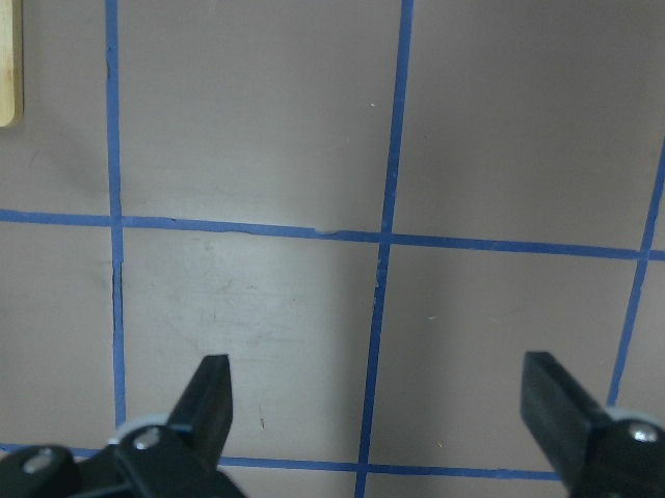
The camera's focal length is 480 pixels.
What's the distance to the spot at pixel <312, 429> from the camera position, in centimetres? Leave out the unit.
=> 46.7
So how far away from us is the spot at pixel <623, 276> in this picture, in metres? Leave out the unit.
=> 0.448
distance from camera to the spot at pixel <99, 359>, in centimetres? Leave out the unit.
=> 45.1
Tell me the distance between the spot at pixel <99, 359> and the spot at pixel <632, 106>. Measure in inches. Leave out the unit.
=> 21.1
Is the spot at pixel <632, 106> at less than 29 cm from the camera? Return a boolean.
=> false
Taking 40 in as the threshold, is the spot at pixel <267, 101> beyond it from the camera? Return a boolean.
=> false
